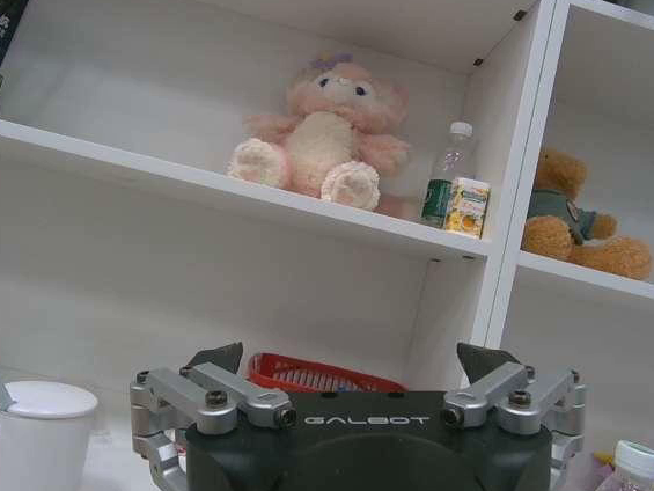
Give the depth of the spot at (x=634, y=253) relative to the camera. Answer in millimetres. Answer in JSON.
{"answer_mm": 606}
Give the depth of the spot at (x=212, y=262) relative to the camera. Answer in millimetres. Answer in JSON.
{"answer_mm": 754}
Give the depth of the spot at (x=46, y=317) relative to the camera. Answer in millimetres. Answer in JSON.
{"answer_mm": 727}
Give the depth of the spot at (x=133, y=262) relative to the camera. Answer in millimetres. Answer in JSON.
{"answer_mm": 743}
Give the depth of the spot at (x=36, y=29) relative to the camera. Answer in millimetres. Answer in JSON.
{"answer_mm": 752}
